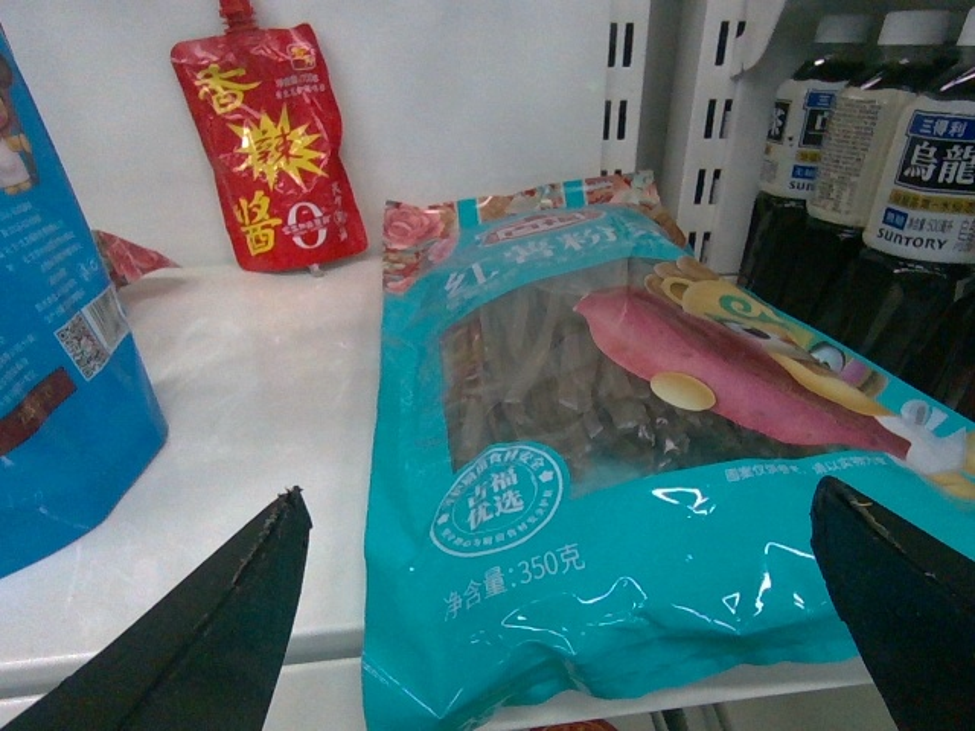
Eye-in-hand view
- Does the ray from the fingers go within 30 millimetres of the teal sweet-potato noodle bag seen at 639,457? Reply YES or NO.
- NO
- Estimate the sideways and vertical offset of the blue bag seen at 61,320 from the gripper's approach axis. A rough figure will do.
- left: 160 millimetres and down: 20 millimetres
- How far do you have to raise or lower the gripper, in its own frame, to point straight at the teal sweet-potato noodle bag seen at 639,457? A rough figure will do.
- down: 40 millimetres
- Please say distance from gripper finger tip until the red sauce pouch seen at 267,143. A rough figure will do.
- ~385 millimetres
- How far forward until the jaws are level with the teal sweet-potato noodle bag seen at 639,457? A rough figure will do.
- ~68 millimetres
